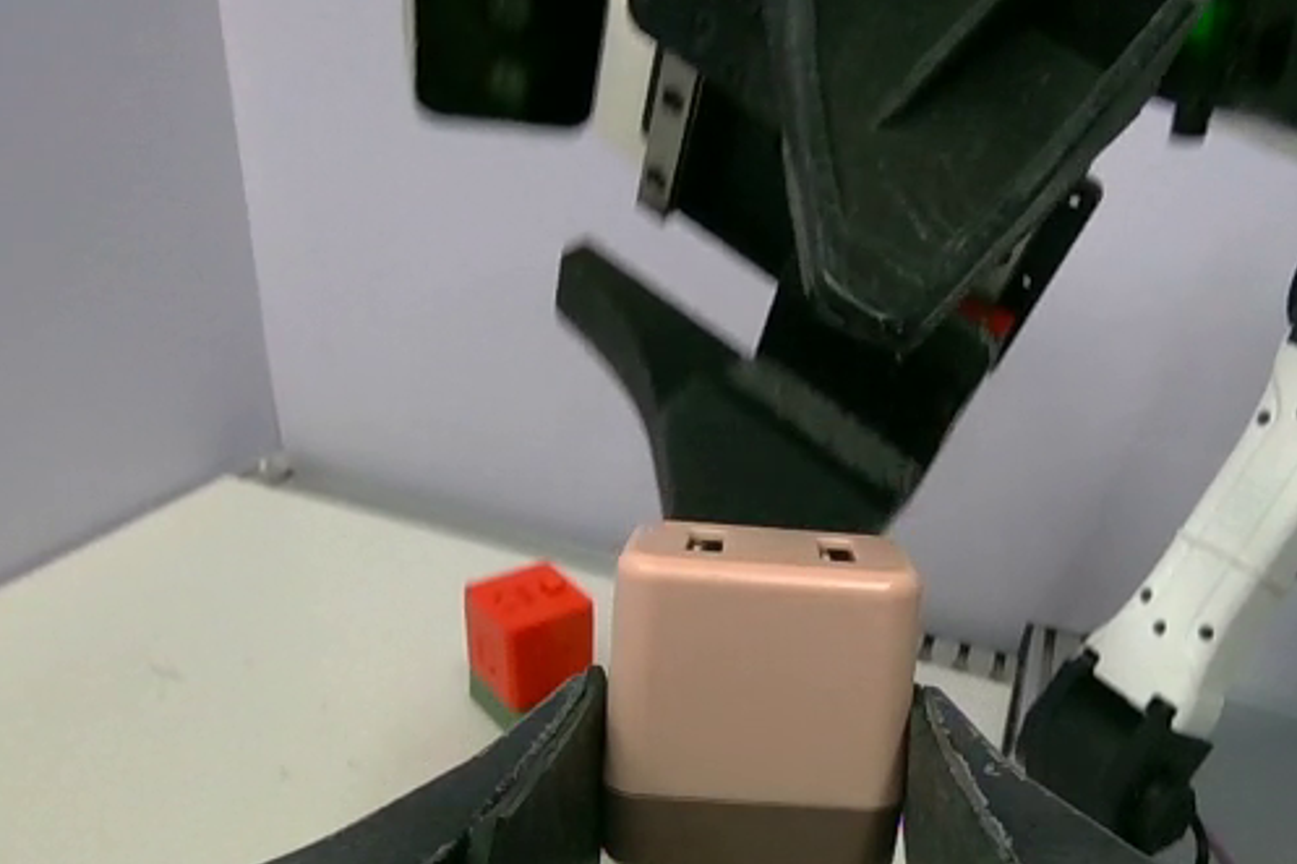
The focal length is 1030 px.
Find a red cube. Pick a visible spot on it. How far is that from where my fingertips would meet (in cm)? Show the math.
Where the fingertips would meet: pixel (761, 705), depth ≈ 14.9 cm
Red cube: pixel (531, 614), depth ≈ 59.8 cm
Ahead = object depth - fingertip depth = 59.8 - 14.9 = 44.9 cm
Right of the fingertips ≈ -15.3 cm
Down from the fingertips ≈ 0.1 cm
Straight-line distance = √(ahead² + right² + down²) = √(44.9² + (-15.3)² + 0.1²) = 47.4 cm
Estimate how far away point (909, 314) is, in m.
0.116
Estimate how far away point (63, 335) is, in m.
0.721
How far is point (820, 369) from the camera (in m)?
0.227
